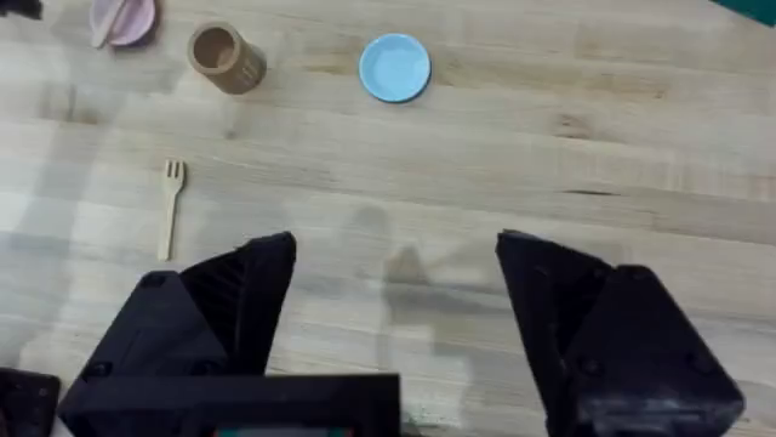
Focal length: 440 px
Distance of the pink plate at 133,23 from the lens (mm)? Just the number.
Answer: 526
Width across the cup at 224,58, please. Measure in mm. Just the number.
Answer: 54
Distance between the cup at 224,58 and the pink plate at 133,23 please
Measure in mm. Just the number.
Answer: 133
